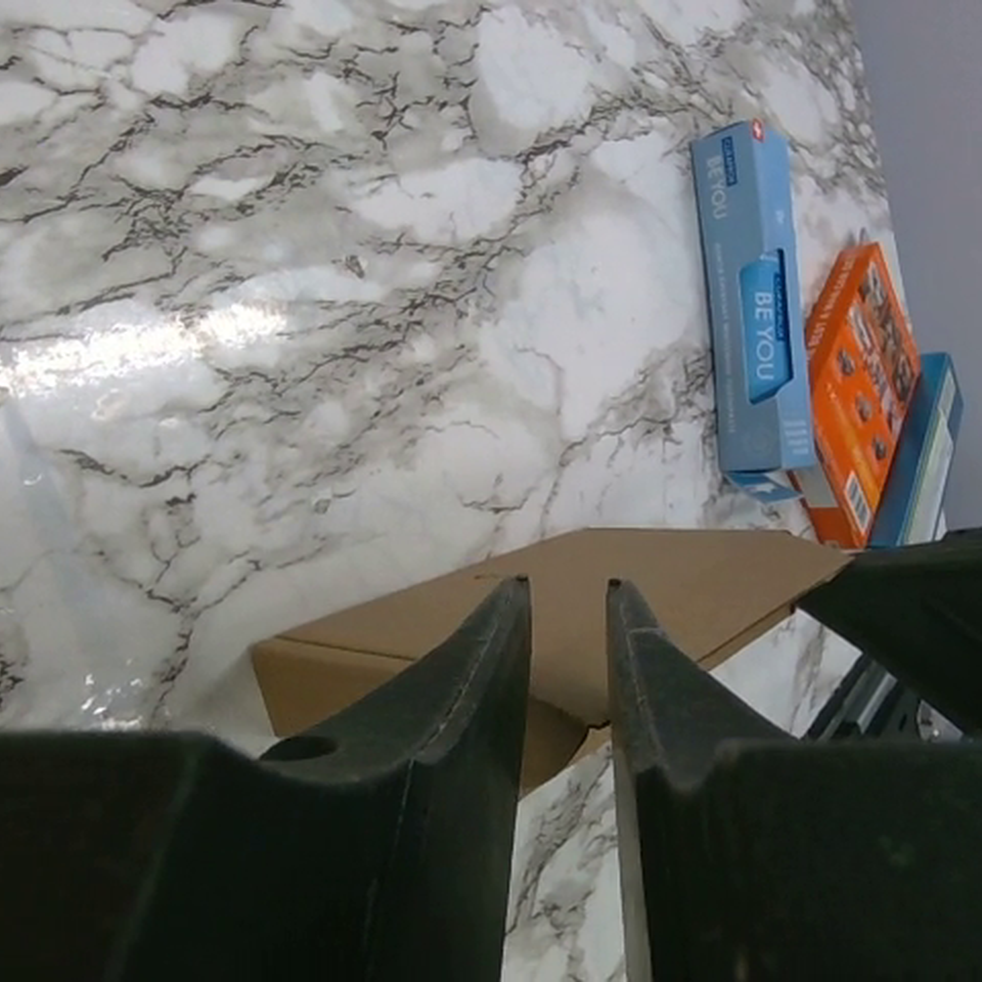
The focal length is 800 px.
[request] When the paper box at pixel 696,584 is dragged toward the photo's centre, which side of it leads, left or right?
[A] left [B] right
[reply] [A] left
[request] Suppose the picture is shown in a mirror. Does the orange printed packet at pixel 860,379 then appear on the left?
[A] no [B] yes
[reply] [B] yes
[request] Which side of the gripper, from the camera's view, would a correct description put the slim blue packet at pixel 751,307 on, left or right?
[A] left [B] right
[reply] [B] right
